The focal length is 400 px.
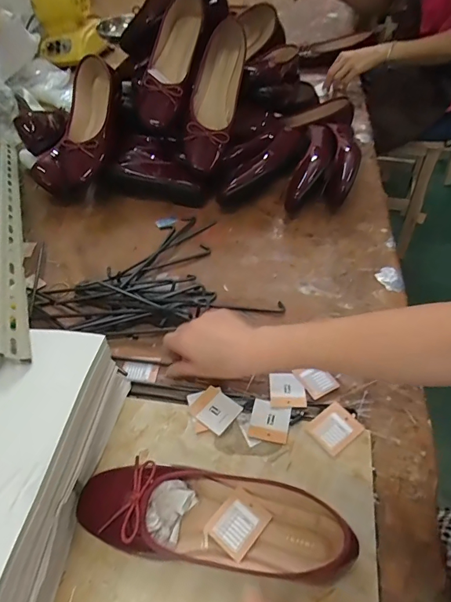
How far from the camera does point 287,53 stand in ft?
2.423

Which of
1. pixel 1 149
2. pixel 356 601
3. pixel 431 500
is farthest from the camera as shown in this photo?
pixel 1 149

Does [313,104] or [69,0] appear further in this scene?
[69,0]

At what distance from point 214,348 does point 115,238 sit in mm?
362

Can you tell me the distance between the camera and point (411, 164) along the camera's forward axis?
1495mm

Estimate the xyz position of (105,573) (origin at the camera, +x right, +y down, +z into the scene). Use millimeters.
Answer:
(-112, 256, 373)

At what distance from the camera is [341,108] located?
32.03 inches

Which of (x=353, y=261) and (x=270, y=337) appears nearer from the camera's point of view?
(x=270, y=337)

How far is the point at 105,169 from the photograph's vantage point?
777 mm

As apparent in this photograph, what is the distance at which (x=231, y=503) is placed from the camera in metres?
0.386

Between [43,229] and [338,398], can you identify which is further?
[43,229]

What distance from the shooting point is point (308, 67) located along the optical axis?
1089 millimetres

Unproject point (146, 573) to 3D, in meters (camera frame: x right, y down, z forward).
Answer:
(-0.074, 0.255, 0.373)

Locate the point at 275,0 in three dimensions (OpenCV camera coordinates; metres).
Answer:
(0.167, -1.014, 1.344)

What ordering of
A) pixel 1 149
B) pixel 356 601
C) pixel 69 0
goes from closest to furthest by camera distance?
pixel 356 601 < pixel 1 149 < pixel 69 0

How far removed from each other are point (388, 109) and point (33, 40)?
3.252 feet

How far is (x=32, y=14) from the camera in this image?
1210 mm

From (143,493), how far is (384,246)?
0.519m

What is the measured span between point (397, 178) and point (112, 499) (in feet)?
5.338

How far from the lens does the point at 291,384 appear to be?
48.8cm

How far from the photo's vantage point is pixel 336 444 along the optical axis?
0.433 m

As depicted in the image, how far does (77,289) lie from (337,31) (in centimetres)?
125.0

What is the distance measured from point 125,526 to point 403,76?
3.755 feet
